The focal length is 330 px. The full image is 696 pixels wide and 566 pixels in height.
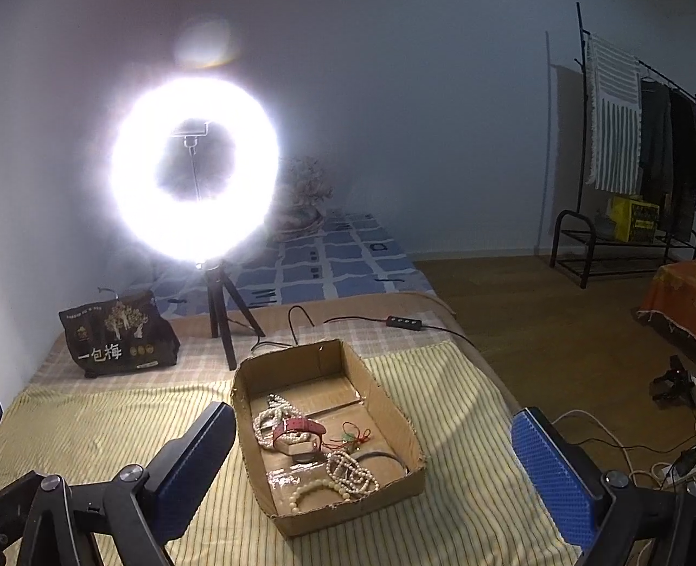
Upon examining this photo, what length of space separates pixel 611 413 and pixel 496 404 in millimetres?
679

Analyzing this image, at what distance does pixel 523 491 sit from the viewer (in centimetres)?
28.7

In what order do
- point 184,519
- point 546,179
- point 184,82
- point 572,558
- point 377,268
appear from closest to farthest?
point 184,519
point 572,558
point 184,82
point 377,268
point 546,179

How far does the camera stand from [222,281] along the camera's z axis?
22.41 inches

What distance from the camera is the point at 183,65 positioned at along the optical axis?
1.356 meters

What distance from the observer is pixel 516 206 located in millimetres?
1911

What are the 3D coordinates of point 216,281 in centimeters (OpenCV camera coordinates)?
(-23.4, -0.4, 56.1)

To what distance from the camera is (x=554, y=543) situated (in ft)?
0.704

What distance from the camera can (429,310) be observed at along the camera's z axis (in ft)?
2.363

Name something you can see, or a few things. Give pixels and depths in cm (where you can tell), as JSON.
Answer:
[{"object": "green charm", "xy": [352, 437], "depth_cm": 38.9}, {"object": "dark snack bag", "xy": [118, 337], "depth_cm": 52.4}, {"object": "shallow cardboard box", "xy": [400, 434], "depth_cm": 35.2}, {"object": "red watch strap", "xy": [298, 426], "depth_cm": 34.8}, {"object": "lit ring light", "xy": [195, 171]}, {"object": "bead bracelet", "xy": [308, 488]}]

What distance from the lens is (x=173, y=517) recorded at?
0.063 metres

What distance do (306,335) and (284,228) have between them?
0.775 meters

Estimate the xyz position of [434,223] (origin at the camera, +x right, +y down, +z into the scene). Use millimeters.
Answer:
(509, -358, 1915)

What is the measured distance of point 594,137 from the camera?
1.341 meters

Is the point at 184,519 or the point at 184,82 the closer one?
the point at 184,519

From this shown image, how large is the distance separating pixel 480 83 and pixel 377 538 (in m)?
2.074

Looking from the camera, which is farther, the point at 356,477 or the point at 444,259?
the point at 444,259

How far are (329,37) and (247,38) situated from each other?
43.1 centimetres
